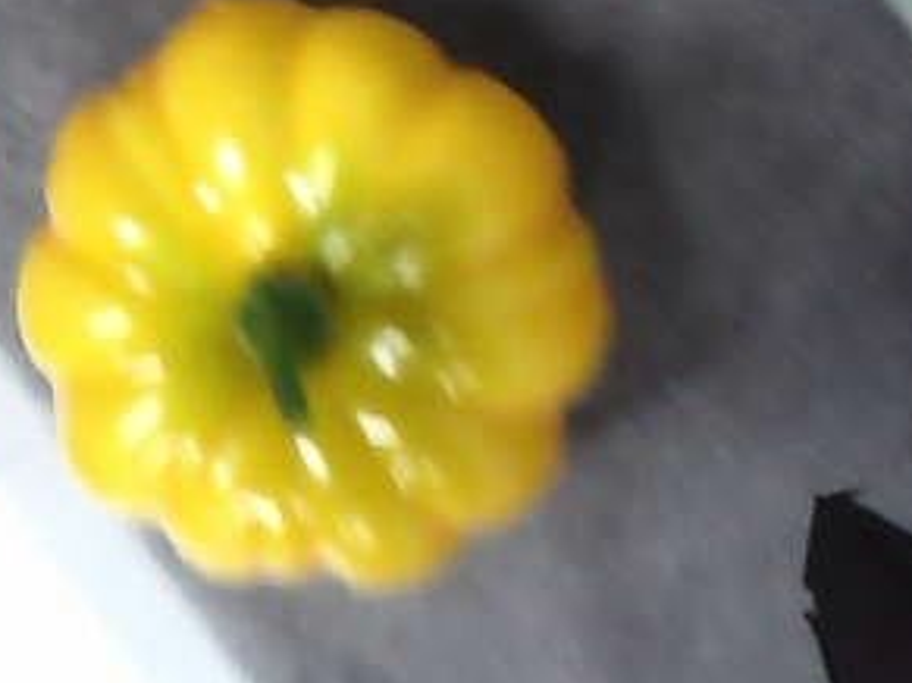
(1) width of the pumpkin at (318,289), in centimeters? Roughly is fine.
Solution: Close to 7 cm.
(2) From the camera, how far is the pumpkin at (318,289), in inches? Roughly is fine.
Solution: Approximately 7 in.
